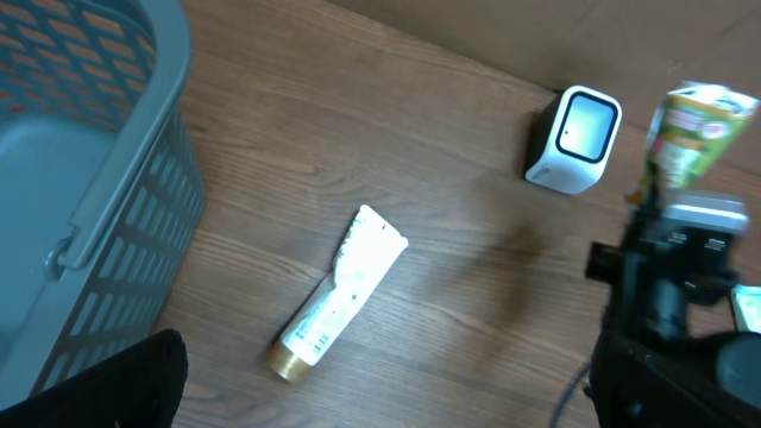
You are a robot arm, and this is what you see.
(1) Would the hand remain short of the tube located at (373, 245) following a 65 centimetres forward move along its axis?
Solution: No.
(2) Would the hand remain short of the grey basket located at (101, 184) following a 5 centimetres forward move along its axis?
Solution: Yes.
(3) sideways and vertical correction to aim the gripper at the grey basket in centimeters?
Solution: Left by 14.2 centimetres / up by 0.1 centimetres.
(4) Camera view: the tube located at (373, 245) left or right of the gripper?
Solution: Left.
